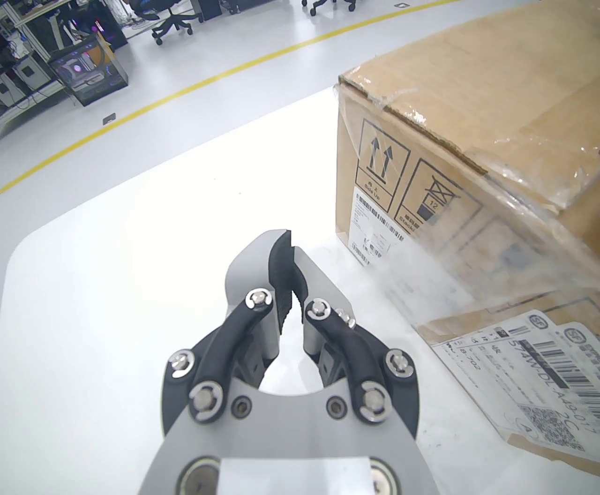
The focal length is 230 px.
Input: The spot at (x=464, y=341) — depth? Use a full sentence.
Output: In camera coordinates, the spot at (x=464, y=341) has a depth of 145 mm.
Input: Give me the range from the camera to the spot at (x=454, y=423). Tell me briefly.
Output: The spot at (x=454, y=423) sits 169 mm from the camera.
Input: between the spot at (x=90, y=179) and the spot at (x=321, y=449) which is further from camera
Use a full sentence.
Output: Comparing the spot at (x=90, y=179) with the spot at (x=321, y=449), the object at greater depth is the spot at (x=90, y=179).
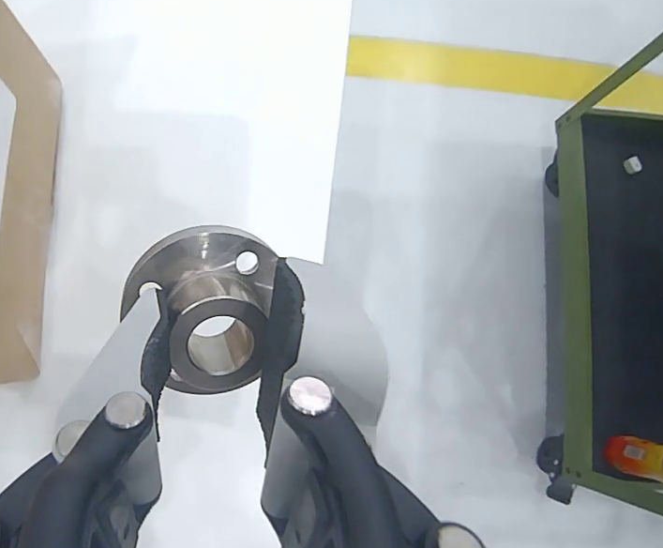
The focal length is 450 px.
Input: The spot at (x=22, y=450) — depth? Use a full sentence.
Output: In camera coordinates, the spot at (x=22, y=450) has a depth of 282 mm.
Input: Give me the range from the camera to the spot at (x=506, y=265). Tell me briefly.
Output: The spot at (x=506, y=265) sits 996 mm from the camera.
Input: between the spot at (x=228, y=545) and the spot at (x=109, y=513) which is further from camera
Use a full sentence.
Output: Comparing the spot at (x=228, y=545) with the spot at (x=109, y=513), the object at greater depth is the spot at (x=228, y=545).
